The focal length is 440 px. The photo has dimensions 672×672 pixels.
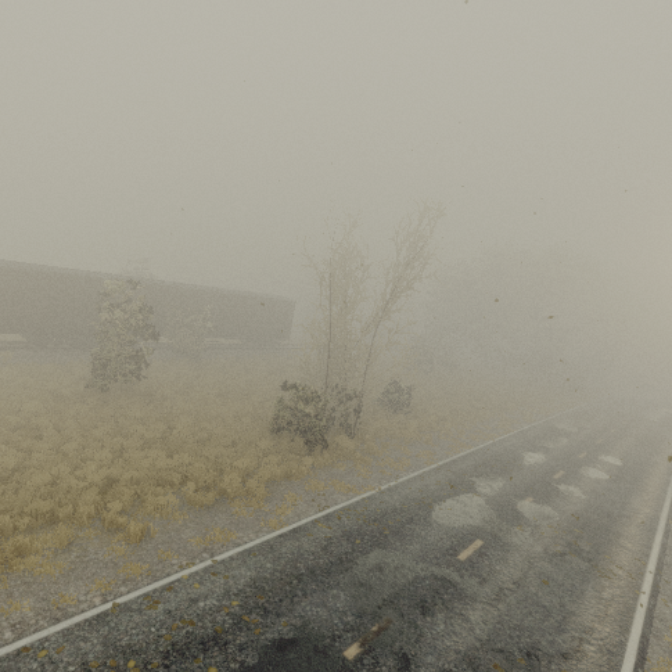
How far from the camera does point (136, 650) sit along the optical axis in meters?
7.66

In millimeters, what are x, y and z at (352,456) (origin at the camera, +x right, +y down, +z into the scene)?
(575, 4989, 19271)

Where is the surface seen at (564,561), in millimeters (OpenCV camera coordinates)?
(6291, 6253, 13732)

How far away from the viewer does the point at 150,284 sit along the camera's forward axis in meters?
28.8

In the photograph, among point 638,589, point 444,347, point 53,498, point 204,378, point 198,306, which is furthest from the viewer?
point 444,347

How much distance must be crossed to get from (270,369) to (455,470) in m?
15.9

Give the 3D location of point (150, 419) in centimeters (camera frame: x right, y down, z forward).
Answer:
(-770, 339, 1792)

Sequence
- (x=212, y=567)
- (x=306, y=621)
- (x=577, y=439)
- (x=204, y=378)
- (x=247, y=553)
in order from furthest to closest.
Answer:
(x=577, y=439) > (x=204, y=378) > (x=247, y=553) > (x=212, y=567) > (x=306, y=621)

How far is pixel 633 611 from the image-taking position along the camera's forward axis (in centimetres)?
1220

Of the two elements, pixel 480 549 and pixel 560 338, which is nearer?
pixel 480 549

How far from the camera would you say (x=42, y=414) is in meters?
16.7

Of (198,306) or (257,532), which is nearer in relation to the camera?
(257,532)

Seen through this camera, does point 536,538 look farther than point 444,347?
No

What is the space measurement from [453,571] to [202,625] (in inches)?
252

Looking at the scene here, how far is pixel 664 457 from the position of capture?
28.6 meters

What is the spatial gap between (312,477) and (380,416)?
33.8 feet

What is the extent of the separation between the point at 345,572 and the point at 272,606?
218 centimetres

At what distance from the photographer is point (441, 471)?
19.1 meters

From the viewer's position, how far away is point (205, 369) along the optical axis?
2938 cm

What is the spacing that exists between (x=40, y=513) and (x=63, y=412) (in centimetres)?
805

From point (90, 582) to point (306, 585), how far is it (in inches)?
178
